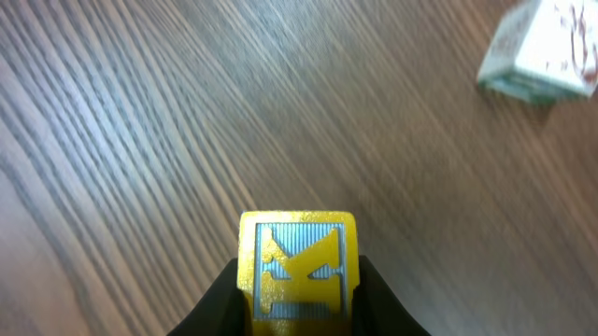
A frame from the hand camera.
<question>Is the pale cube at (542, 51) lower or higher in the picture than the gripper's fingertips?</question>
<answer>higher</answer>
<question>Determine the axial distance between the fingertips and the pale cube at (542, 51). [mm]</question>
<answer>45 mm</answer>
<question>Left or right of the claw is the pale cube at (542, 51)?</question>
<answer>right</answer>
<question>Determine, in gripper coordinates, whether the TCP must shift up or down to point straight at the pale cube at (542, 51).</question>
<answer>up</answer>
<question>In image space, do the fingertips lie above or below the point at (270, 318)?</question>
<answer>above</answer>
